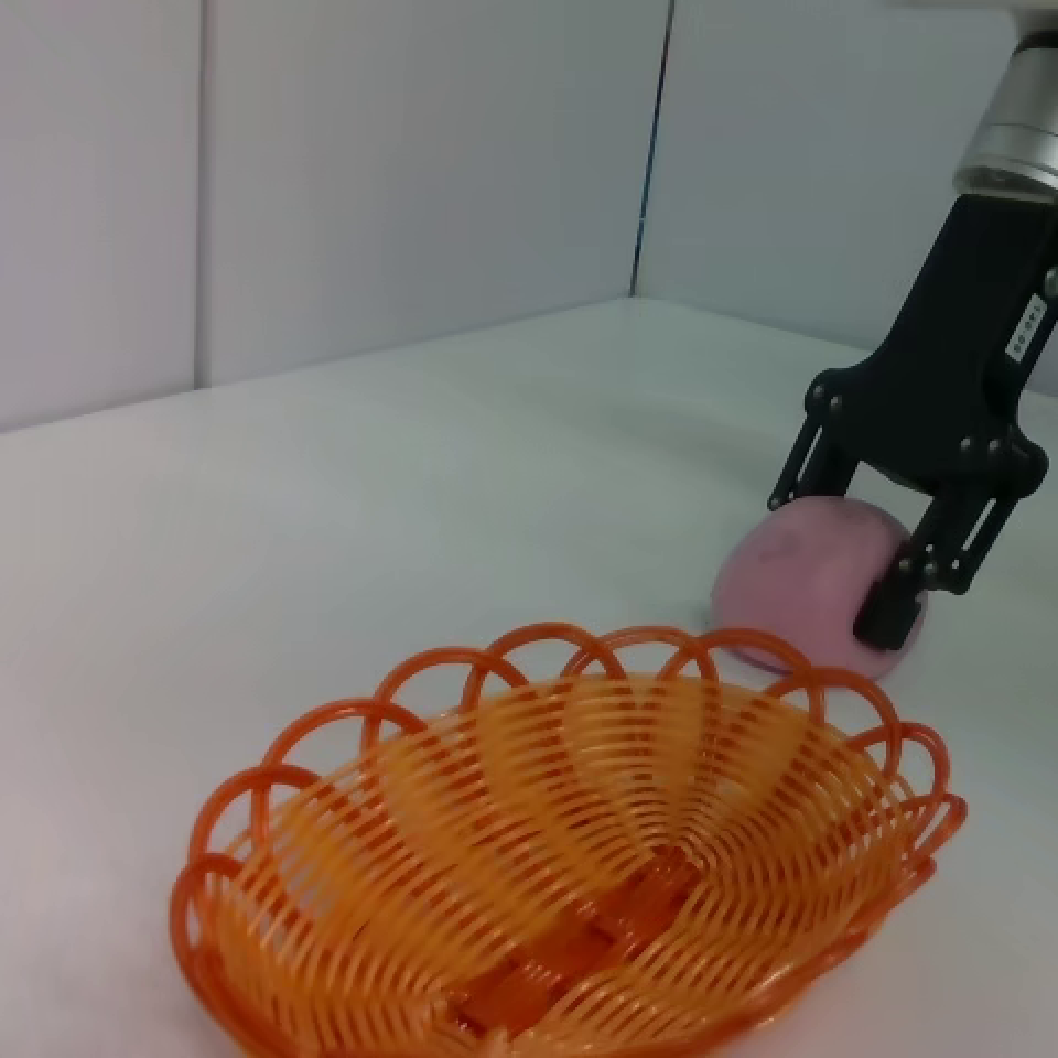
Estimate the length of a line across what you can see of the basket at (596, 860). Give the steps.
Physical size ≈ 13.8 cm
Edges: (192, 841), (946, 841)
Size in the image = 946 - 192 = 754 px
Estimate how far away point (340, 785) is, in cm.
27.1
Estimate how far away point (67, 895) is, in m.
0.275
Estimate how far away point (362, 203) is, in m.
0.629
